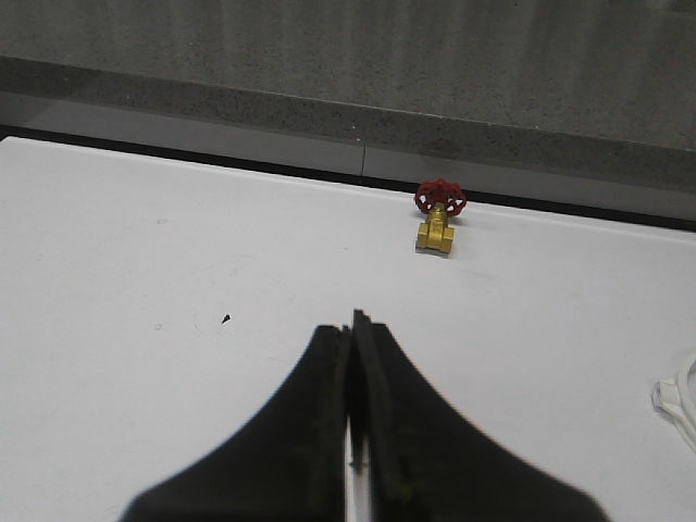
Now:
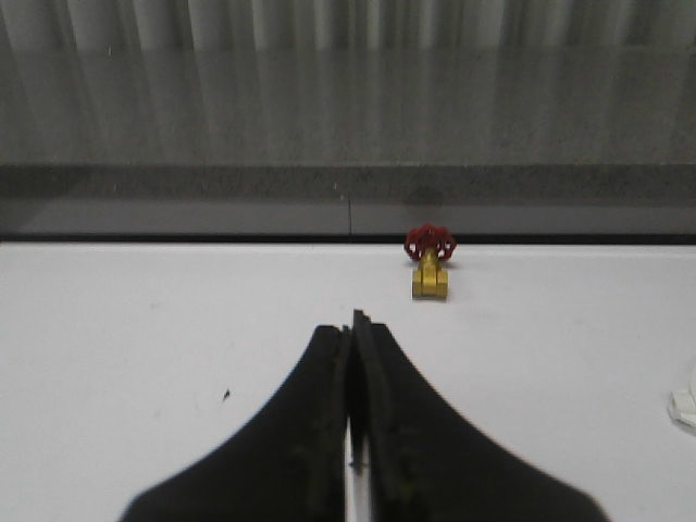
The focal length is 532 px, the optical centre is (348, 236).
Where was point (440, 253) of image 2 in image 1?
[450, 209]
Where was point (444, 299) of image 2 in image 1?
[447, 255]
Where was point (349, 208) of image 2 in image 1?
[364, 150]
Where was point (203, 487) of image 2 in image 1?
on the gripper
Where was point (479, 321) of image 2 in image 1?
[478, 282]
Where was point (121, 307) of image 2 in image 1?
[126, 222]
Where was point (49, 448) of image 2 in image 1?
[50, 354]
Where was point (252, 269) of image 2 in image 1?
[260, 200]
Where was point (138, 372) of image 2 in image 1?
[141, 290]
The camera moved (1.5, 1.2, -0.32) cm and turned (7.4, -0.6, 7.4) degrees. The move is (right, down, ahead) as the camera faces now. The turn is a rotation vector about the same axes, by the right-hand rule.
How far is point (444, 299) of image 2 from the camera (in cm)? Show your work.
Same point in image 1: (447, 255)
Lens distortion: small
Without the rotation = (447, 255) rotated by (-7.4, 0.6, -7.4) degrees = (460, 311)
Disparity in x = 460 - 444 = 16 px
Pixels from centre = 460 - 348 = 112 px
Depth = (focal length * move right - pixels from centre * move ahead) / disparity = (532 * 1.5 - 112 * (-0.32)) / 16 = (798 - (-35.84)) / 16 = 833.84 / 16 = 52.1 cm
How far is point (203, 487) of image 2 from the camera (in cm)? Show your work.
Same point in image 1: it moves with the camera, so can't triangulate
Depth by eye: about 6.1 cm
